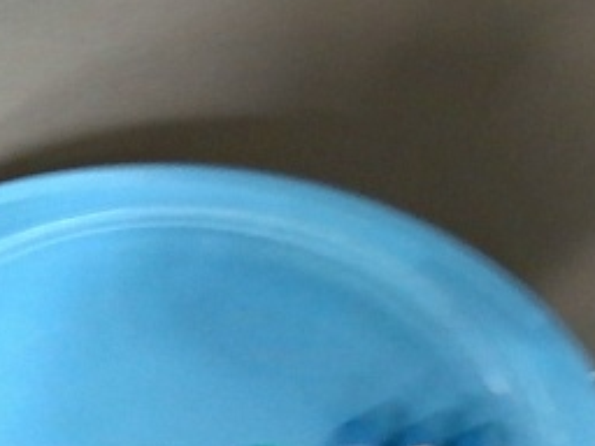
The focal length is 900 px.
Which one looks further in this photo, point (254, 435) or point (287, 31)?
point (254, 435)

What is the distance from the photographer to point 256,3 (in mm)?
169

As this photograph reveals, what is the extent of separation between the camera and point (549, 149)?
0.18 metres

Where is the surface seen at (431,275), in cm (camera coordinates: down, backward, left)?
(1.0, -17.6, -2.6)

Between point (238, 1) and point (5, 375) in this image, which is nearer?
point (238, 1)

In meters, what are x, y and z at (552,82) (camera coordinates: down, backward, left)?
(-0.028, -0.177, -0.051)

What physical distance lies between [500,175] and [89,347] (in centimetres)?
9.4

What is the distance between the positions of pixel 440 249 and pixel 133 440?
0.284 feet

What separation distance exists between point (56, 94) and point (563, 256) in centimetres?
11.0

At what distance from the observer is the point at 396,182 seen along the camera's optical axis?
0.18 m

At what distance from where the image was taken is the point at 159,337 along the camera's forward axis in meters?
0.19

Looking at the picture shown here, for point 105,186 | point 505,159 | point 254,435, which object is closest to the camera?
point 105,186

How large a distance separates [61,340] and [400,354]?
0.07m

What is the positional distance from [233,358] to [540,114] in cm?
8.3

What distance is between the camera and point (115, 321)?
190 millimetres

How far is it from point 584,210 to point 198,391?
0.09 meters

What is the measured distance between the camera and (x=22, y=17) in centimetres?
16.9

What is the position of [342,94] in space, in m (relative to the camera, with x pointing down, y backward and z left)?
(-0.025, -0.177, -0.009)

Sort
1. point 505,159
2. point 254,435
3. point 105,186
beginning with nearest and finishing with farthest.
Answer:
point 105,186 < point 505,159 < point 254,435

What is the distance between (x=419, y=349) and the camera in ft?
0.63

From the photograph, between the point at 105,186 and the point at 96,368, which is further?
the point at 96,368

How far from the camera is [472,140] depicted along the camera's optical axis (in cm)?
18.2

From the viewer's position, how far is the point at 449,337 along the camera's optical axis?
0.19 meters
